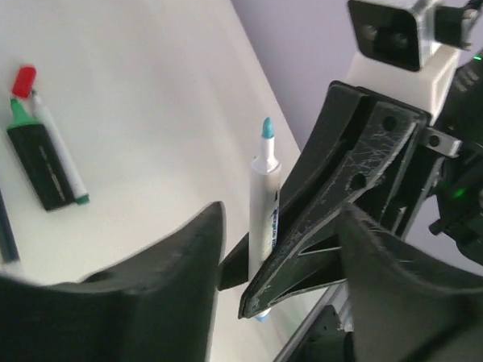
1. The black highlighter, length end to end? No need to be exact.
Around 10 cm.
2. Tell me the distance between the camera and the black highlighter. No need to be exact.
Around 28 cm.
